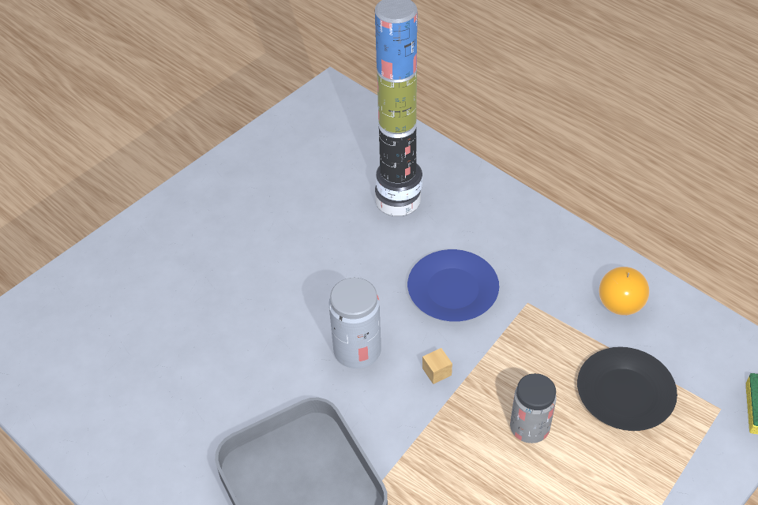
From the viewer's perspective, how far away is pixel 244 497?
152.6cm

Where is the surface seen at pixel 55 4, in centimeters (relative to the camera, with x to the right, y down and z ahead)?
(-108.4, -83.2, 340.7)

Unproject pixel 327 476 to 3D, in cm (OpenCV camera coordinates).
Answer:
(-7.9, 34.1, 154.4)

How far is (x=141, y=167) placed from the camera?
2905mm

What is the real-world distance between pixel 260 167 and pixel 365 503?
0.74m

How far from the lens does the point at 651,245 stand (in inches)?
105.46

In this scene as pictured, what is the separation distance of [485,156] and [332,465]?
1.52m

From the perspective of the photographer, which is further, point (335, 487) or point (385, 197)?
point (385, 197)

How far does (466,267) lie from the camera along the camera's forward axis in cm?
179.4

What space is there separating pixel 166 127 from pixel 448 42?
926mm

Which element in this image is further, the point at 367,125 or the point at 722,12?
the point at 722,12

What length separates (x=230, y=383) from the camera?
65.31 inches

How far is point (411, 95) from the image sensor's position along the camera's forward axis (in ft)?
5.55

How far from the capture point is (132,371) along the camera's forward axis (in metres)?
1.68

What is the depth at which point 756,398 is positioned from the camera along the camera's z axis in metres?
1.58

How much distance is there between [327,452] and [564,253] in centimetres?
57.1

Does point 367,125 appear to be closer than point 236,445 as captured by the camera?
No

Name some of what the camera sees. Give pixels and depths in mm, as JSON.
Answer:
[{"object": "jar", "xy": [355, 323], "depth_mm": 1568}]
